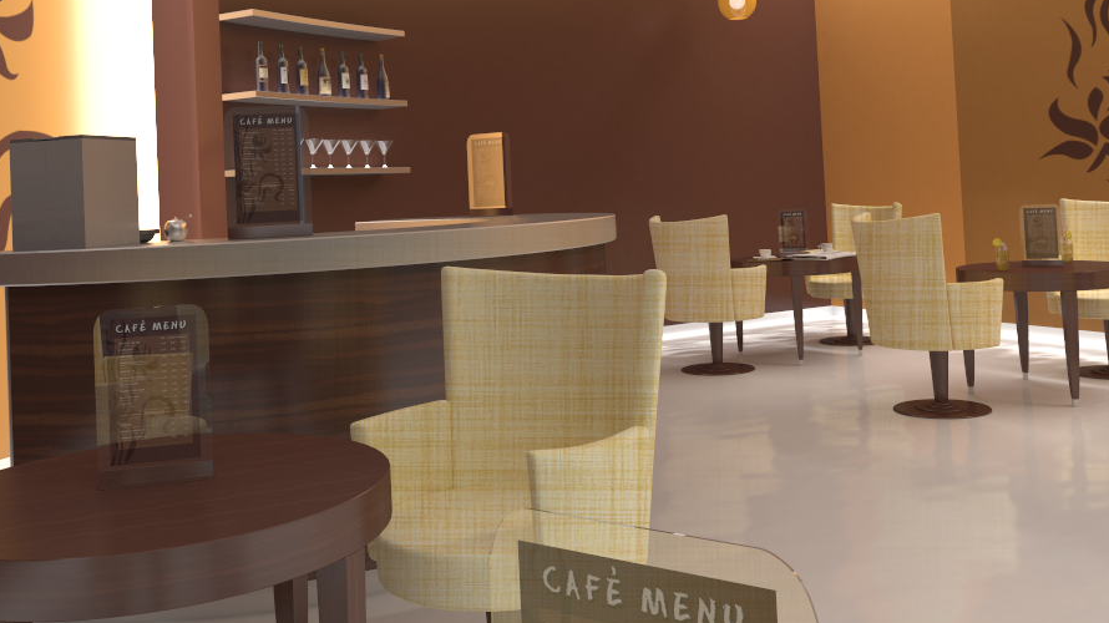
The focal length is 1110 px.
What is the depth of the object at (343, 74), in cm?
676.8
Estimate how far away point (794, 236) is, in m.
7.67
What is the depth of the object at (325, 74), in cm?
664.0
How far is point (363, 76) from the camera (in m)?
6.86
